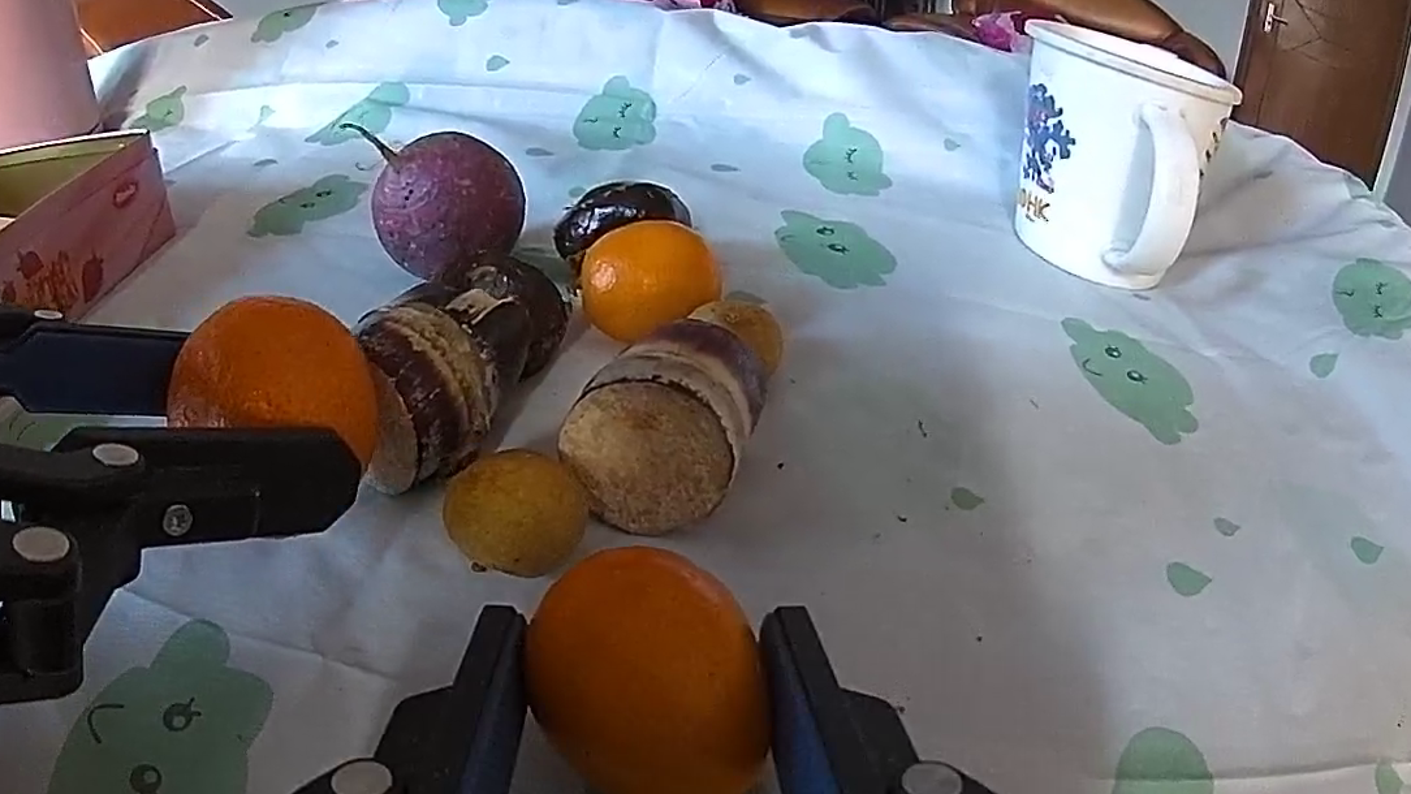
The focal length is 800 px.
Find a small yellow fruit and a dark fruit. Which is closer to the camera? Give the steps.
Small yellow fruit: at (514, 513), depth ~ 15.0 cm
Dark fruit: at (622, 211), depth ~ 23.7 cm
Comparison: 15.0 < 23.7
Closer: small yellow fruit
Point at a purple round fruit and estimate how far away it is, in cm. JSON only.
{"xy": [447, 205], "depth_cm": 23.3}
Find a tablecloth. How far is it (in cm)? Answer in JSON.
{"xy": [1215, 465], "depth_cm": 19.4}
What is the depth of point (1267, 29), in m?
2.575
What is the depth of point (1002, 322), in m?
0.254
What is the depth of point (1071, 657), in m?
0.144
